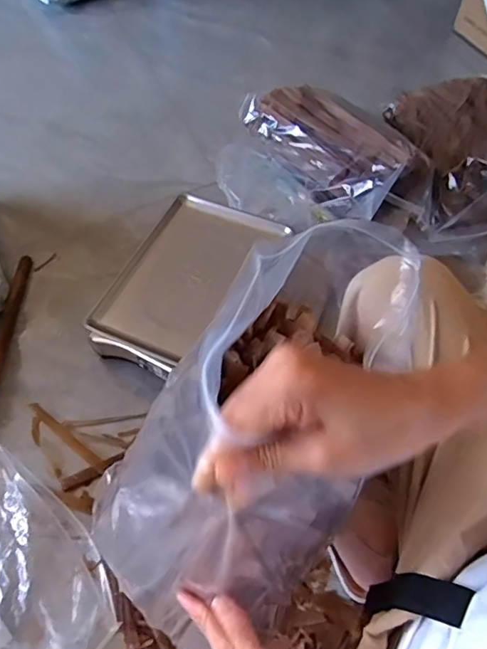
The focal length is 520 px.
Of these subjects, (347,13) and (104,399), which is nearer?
(104,399)

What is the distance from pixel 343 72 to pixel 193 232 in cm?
78.9

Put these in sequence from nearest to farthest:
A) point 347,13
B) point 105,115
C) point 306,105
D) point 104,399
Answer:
1. point 104,399
2. point 306,105
3. point 105,115
4. point 347,13

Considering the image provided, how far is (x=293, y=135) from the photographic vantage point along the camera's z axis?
1.011 meters

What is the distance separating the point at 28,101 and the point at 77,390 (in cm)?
83.6

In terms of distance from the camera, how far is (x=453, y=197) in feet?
3.301

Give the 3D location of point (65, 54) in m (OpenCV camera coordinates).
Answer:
(-0.480, -0.735, 1.435)

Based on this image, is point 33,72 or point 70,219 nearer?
point 70,219

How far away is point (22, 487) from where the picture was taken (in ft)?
2.241

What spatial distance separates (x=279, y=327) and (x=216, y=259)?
17.85 inches

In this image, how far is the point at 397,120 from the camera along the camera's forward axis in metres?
1.138

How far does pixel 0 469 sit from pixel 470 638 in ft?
2.017

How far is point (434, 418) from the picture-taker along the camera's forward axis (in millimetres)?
262

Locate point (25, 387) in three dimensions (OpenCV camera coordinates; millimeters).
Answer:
(-369, 108, 892)

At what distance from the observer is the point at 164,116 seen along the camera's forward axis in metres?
1.316

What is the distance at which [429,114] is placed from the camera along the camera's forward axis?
3.591 ft

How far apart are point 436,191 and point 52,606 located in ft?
3.101

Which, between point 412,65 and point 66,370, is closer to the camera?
point 66,370

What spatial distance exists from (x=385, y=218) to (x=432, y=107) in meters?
0.287

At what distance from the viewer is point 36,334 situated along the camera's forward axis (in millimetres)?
968

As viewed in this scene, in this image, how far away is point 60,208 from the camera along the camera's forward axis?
3.589ft

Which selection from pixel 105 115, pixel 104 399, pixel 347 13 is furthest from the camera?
pixel 347 13

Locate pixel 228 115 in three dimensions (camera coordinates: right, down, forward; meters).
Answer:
(-0.034, -0.525, 1.304)
